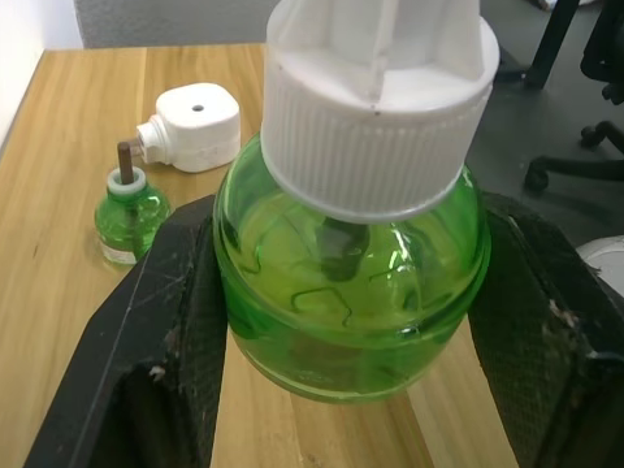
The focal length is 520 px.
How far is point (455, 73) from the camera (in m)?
0.058
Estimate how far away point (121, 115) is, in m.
0.407
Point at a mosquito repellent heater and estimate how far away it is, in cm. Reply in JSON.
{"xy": [194, 126], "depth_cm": 32.8}
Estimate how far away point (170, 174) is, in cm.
35.1
